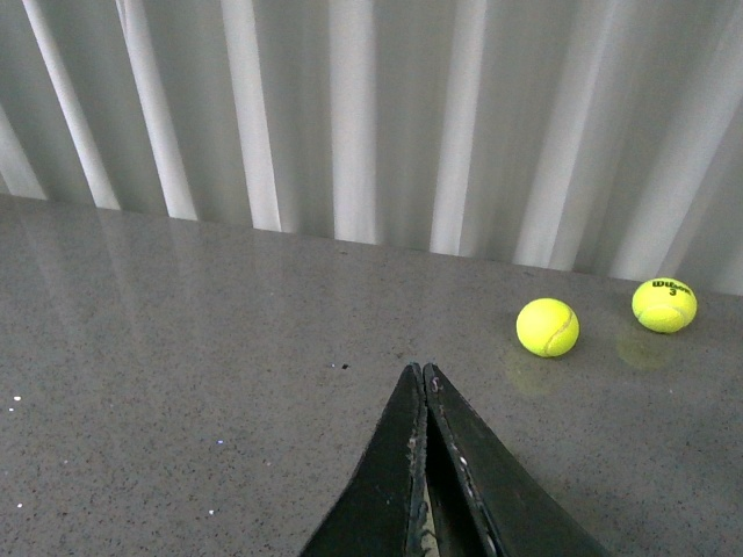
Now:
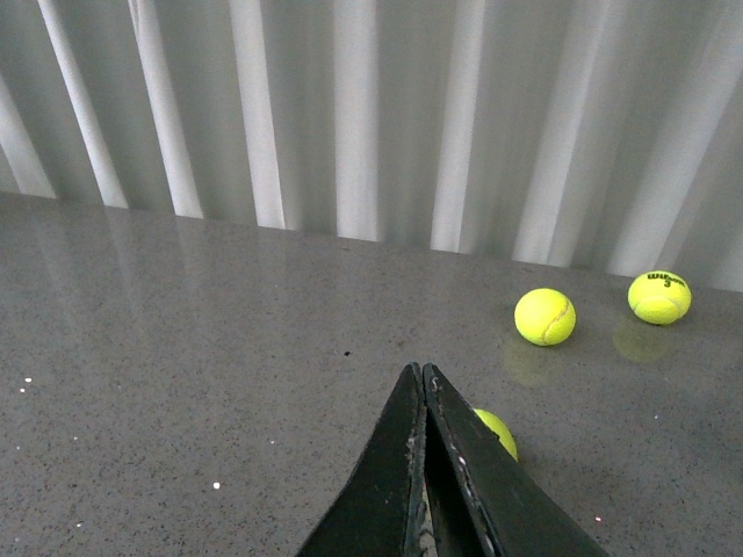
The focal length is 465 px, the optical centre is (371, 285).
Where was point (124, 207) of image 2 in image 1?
[116, 209]
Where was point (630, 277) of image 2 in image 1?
[634, 282]
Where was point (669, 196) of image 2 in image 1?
[675, 200]
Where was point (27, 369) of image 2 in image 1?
[16, 387]
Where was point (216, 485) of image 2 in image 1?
[211, 512]
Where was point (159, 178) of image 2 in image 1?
[152, 179]
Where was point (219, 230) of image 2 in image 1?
[214, 233]
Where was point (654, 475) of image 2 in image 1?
[659, 496]
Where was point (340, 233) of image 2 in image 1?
[338, 236]
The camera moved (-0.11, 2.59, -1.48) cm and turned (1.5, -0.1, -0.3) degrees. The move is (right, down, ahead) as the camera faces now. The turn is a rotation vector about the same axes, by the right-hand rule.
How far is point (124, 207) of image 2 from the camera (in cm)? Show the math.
Match in image 1: (116, 209)
Lens distortion: small
With the camera's turn undone = (116, 209) rotated by (-1.5, 0.1, 0.3) degrees = (118, 220)
Shift in y = 220 - 207 = 13 px
Pixels from centre = 220 - 285 = -65 px
Depth = (focal length × move down - pixels from centre × move ahead) / shift = (465 × 2.59 - (-65) × (-1.48)) / 13 = (1204.35 - 96.2) / 13 = 1108.15 / 13 = 85.2 cm
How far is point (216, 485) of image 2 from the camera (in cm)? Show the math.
Match in image 1: (211, 512)
Lens distortion: small
With the camera's turn undone = (211, 512) rotated by (-1.5, 0.1, 0.3) degrees = (209, 526)
Shift in y = 526 - 485 = 41 px
Pixels from centre = 526 - 285 = 241 px
Depth = (focal length × move down - pixels from centre × move ahead) / shift = (465 × 2.59 - 241 × (-1.48)) / 41 = (1204.35 - (-356.68)) / 41 = 1561.03 / 41 = 38.1 cm
